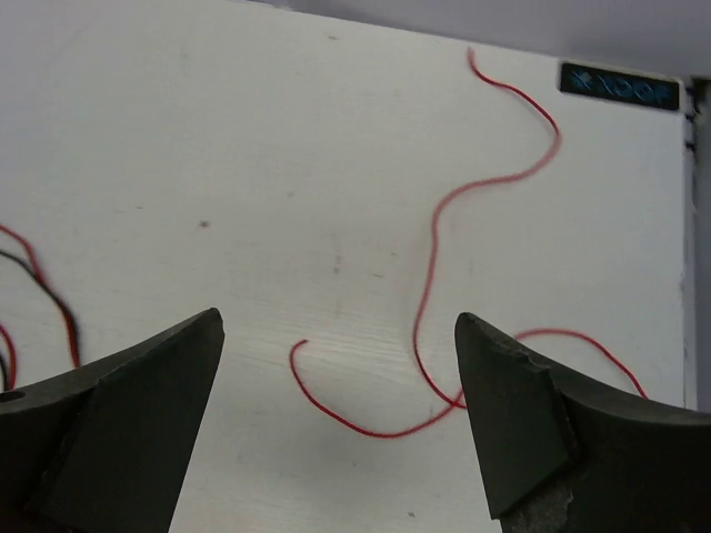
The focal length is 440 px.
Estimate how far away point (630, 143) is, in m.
0.374
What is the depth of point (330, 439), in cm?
31.5
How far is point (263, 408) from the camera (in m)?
0.319
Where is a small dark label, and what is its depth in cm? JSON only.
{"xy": [581, 80], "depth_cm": 38.8}
